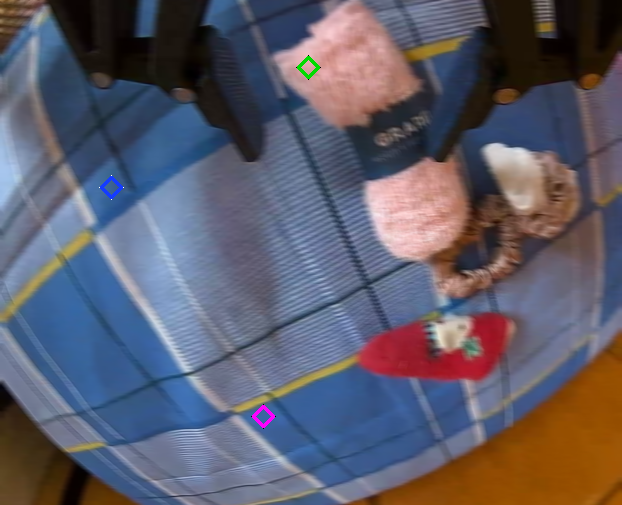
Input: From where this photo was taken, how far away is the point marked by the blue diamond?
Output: about 14.3cm
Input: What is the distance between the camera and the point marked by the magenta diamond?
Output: about 20.5cm
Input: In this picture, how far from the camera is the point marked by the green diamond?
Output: about 10.2cm
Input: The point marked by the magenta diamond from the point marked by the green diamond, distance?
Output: about 22.1cm
